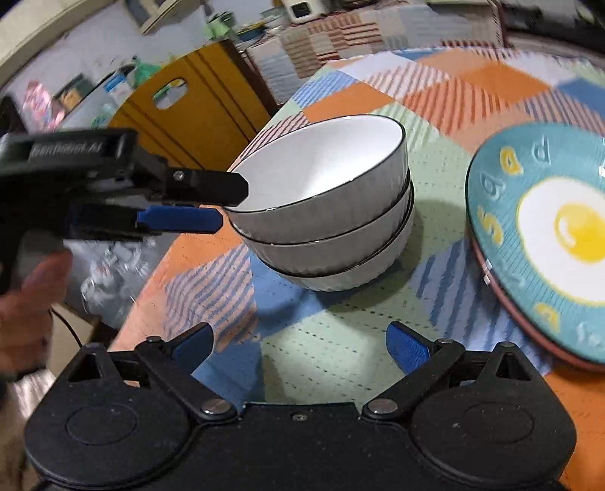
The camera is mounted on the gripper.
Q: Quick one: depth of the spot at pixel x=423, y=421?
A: 0.048 m
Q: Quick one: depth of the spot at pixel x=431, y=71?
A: 0.344 m
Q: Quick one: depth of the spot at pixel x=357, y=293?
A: 0.203 m
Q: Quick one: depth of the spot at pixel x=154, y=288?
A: 0.322 m
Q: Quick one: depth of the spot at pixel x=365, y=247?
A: 0.146 m
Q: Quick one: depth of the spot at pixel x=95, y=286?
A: 1.221 m
